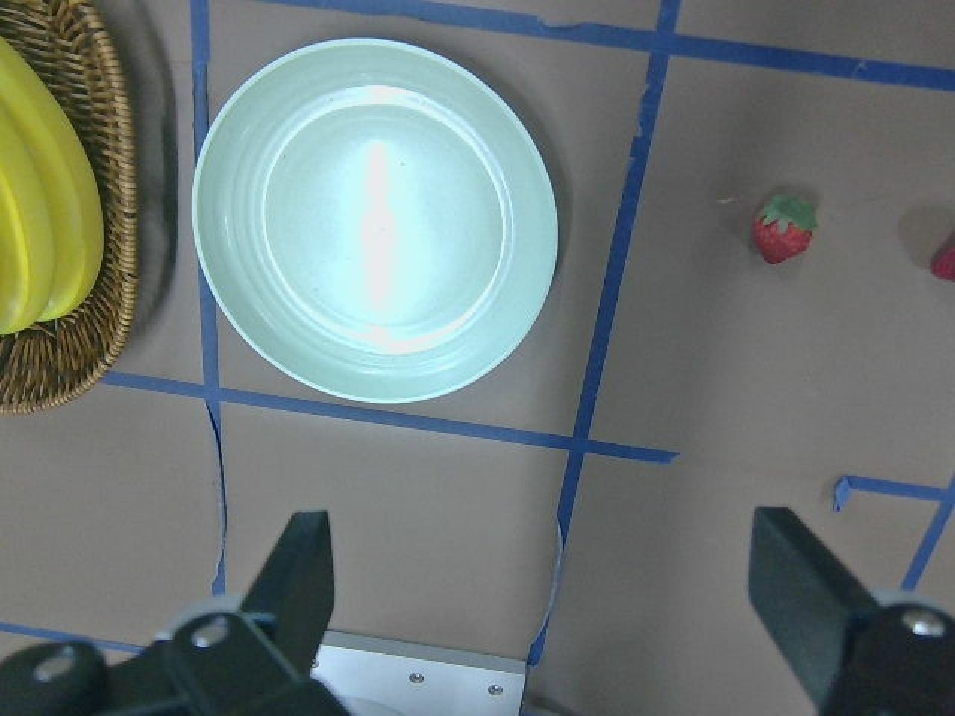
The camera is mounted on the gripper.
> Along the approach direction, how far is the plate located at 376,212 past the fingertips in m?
0.243 metres from the fingertips.
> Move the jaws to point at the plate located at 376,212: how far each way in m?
Just 0.079 metres to the left and 0.069 metres up.
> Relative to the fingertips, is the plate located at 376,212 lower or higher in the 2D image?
In the 2D image, the plate located at 376,212 appears higher than the fingertips.
